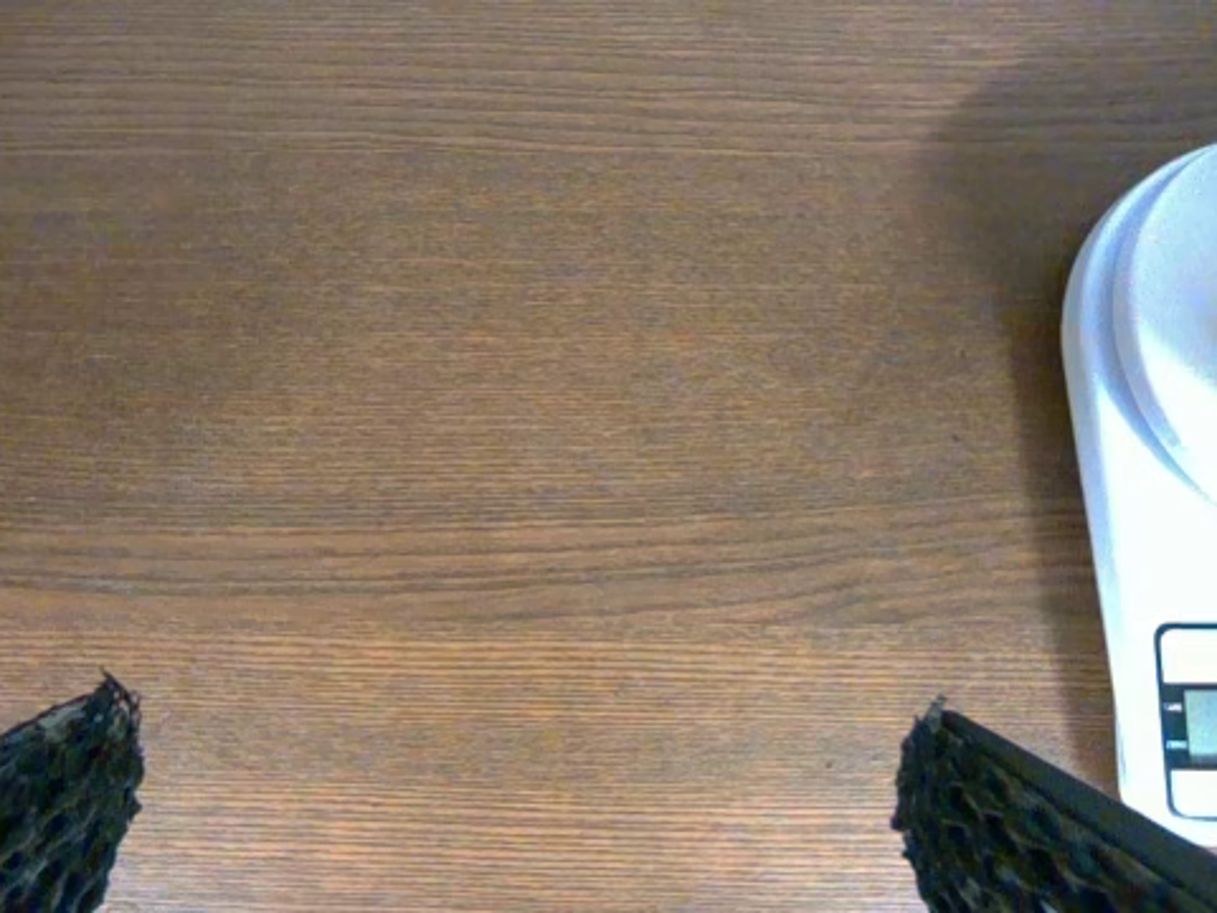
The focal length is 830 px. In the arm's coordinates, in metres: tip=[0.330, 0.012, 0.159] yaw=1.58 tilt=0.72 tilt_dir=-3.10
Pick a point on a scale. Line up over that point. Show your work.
Scale: at (1210, 490)
Where the gripper would land: (548, 707)
Offset right in the picture ≈ 0.197 m
Offset up in the picture ≈ 0.063 m
Picture right, in the arm's axes = (cos(yaw), sin(yaw)) = (cos(1.58), sin(1.58)) = (-0.009, 1.000)
Picture up, in the arm's axes = (-sin(yaw), cos(yaw)) = (-1.000, -0.009)
Move = offset right × picture right + offset up × picture up = 0.197 × (-0.009, 1.000) + 0.063 × (-1.000, -0.009) = (-0.065, 0.196) m
New position = tip + move = (0.330, 0.012) + (-0.065, 0.196) = (0.265, 0.208) m
Length of the move = √((-0.065)² + 0.196²) = 0.206 m
Lined up before the move (within 0.02 m)? 0.206 ≥ 0.02, so no
